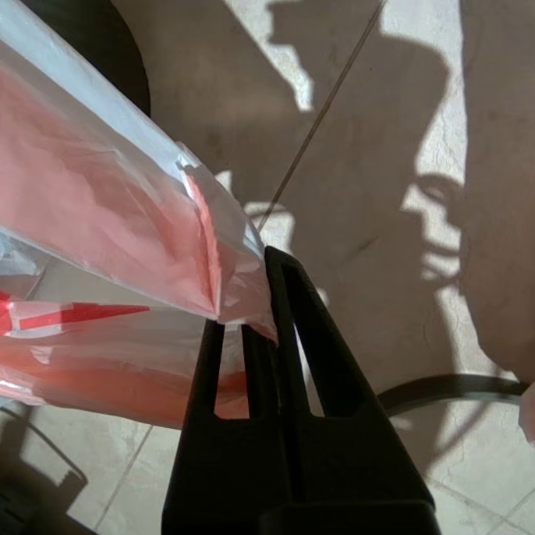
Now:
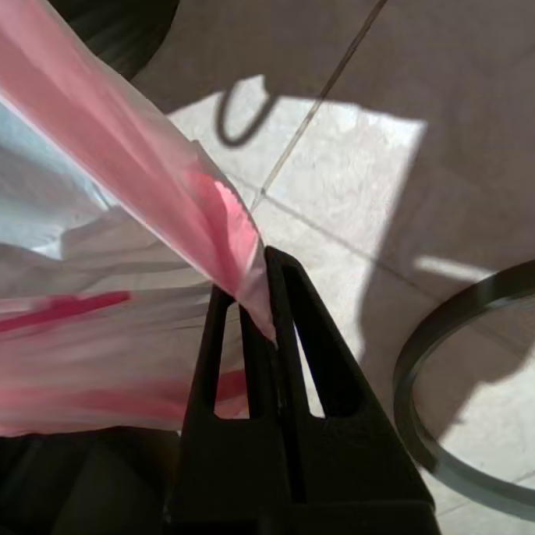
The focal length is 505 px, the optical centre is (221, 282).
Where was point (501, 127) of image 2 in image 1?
[345, 300]
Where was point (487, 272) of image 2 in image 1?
hidden
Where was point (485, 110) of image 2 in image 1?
[334, 289]
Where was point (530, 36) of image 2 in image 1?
[350, 247]
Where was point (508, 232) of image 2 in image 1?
[366, 369]
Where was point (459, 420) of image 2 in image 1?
hidden
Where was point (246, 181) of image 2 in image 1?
hidden
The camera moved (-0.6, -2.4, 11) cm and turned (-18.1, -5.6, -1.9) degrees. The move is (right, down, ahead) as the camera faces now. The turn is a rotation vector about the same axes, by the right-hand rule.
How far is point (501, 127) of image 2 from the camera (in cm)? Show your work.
Match in image 1: (345, 300)
Lens distortion: small
With the camera's turn undone = (345, 300) rotated by (18.1, 5.6, 1.9) degrees = (407, 140)
Disparity in x = 407 - 501 = -94 px
Pixels from centre = 407 - 221 = 186 px
Depth = (focal length × move right - pixels from centre × move ahead) / disparity = (505 × (-0.6) - 186 × 11) / (-94) = (-303 - 2046) / (-94) = -2349 / (-94) = 25.0 cm
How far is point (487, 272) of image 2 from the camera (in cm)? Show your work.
Match in image 1: hidden, so can't triangulate
Depth ≈ 28.7 cm
